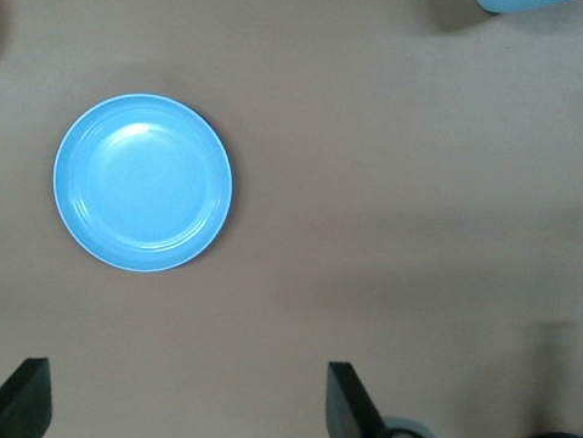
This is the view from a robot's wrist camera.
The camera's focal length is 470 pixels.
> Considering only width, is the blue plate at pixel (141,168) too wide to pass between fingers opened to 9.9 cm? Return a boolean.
true
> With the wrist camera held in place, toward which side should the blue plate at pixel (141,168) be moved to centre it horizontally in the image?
right
